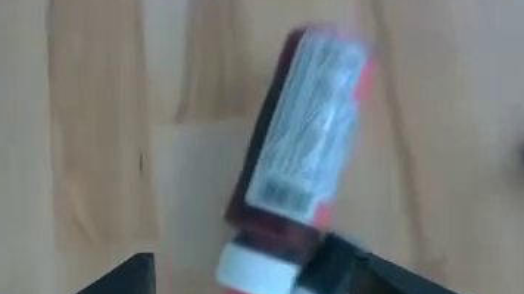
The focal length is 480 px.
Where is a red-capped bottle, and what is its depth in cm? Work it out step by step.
Position in the image: (305, 125)
Opposite edges: (239, 179), (329, 209)
Size in pixels = sqrt((329 - 239)^2 + (209 - 179)^2) = 95 px
Physical size: about 3.3 cm
Distance = focal length * physical size / size in pixels = 480 * 3.3 / 95 = 16.7 cm
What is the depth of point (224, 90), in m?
0.20
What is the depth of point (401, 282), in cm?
8.6
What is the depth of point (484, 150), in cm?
18.8
